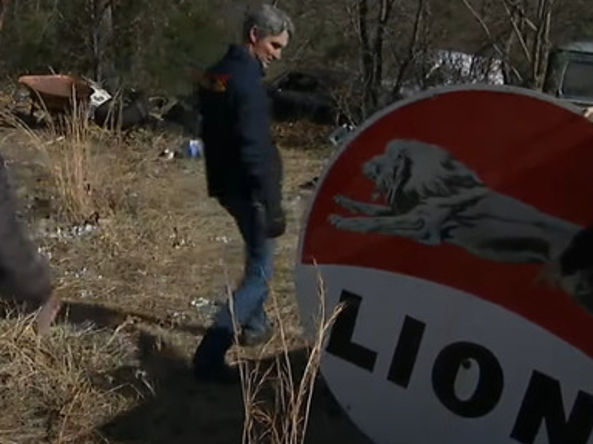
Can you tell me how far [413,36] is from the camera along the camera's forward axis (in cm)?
1280

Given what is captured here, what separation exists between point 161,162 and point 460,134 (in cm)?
783

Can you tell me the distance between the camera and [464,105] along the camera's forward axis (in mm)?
3744

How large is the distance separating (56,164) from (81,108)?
1647 millimetres

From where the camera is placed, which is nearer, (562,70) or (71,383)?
(71,383)

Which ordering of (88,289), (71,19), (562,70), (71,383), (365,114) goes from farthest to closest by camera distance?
(71,19) → (365,114) → (562,70) → (88,289) → (71,383)

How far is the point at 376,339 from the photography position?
3960 mm

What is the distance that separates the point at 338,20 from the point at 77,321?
8.52 m

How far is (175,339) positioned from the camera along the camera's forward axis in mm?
5643

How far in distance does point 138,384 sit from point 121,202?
12.5 ft

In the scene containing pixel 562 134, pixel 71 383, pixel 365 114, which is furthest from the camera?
pixel 365 114

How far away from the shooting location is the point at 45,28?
1596 centimetres

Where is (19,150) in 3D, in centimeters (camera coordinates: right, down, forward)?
(-252, -65, 1126)

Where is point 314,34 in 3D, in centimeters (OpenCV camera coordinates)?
(22, -234, 1520)

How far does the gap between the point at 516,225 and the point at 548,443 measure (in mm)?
669

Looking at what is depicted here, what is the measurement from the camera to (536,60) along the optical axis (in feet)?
35.6

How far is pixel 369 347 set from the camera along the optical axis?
13.0ft

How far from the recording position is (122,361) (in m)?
5.25

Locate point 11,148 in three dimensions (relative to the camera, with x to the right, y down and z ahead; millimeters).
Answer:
(-2633, -679, 11427)

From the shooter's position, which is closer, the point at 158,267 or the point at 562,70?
the point at 158,267

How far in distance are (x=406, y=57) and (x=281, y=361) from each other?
834 cm

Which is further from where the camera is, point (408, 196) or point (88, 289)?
point (88, 289)

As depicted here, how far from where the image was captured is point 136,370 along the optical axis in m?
5.15
